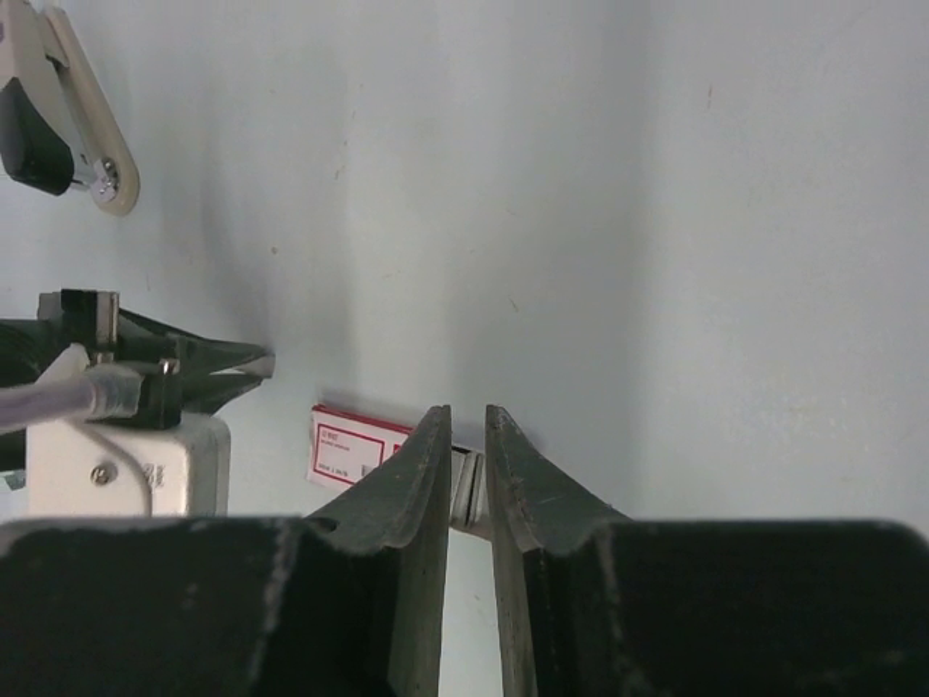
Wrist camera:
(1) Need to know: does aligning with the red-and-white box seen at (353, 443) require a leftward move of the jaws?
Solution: yep
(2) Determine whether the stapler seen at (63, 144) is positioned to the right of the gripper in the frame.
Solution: nope
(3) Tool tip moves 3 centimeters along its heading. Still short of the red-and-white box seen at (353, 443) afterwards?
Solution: yep
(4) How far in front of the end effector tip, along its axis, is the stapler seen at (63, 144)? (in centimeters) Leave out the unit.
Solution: 22.1
